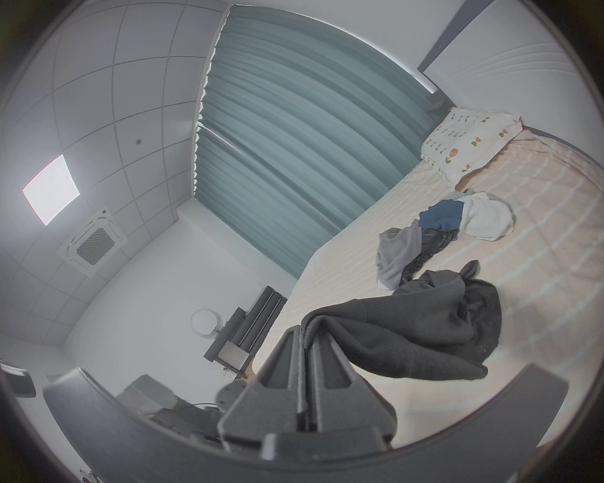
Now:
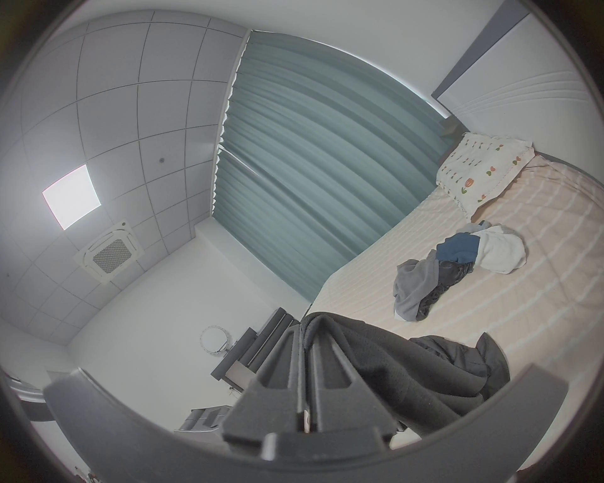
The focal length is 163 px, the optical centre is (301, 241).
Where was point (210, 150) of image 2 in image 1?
[189, 128]
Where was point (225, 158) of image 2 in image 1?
[205, 135]
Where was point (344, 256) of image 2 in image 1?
[329, 232]
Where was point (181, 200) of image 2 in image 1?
[161, 182]
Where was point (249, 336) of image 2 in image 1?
[239, 316]
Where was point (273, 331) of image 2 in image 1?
[262, 309]
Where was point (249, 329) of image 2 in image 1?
[238, 309]
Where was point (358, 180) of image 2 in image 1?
[342, 154]
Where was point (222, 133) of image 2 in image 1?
[200, 110]
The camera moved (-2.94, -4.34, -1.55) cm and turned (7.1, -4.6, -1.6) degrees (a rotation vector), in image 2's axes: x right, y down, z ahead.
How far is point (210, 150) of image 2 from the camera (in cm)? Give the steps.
Match in image 1: (189, 128)
Lens distortion: too large to triangulate
Estimated depth ≈ 210.6 cm
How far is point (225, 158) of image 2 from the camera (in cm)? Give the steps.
Match in image 1: (205, 135)
Lens distortion: too large to triangulate
Estimated depth ≈ 222.6 cm
